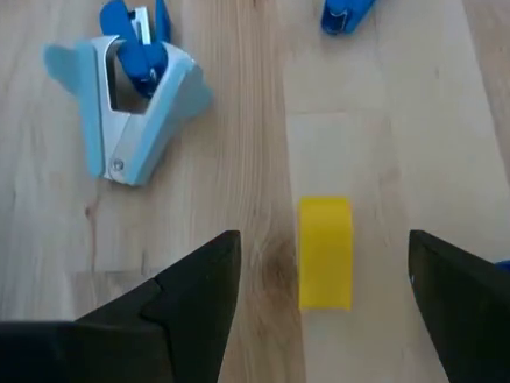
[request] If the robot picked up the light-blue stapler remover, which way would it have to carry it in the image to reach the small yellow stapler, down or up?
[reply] Down
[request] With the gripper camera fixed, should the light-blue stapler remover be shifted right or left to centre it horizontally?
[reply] Right
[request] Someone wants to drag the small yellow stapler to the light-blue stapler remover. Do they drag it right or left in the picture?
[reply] Left
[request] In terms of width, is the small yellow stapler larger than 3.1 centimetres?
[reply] Nope
